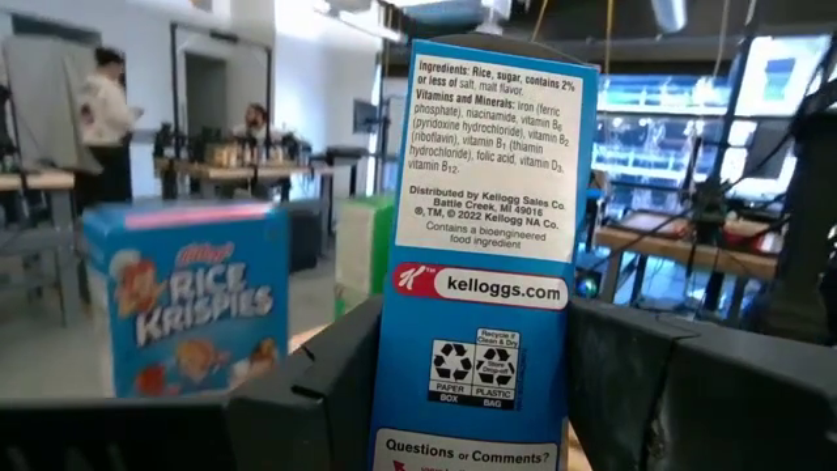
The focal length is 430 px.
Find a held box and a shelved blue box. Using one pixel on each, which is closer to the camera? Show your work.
Held box: pixel (488, 249), depth ≈ 9.0 cm
Shelved blue box: pixel (187, 308), depth ≈ 17.8 cm
Comparison: 9.0 < 17.8
Answer: held box
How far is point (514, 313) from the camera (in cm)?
8.9
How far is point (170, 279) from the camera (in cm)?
17.1
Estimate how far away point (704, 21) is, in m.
3.331
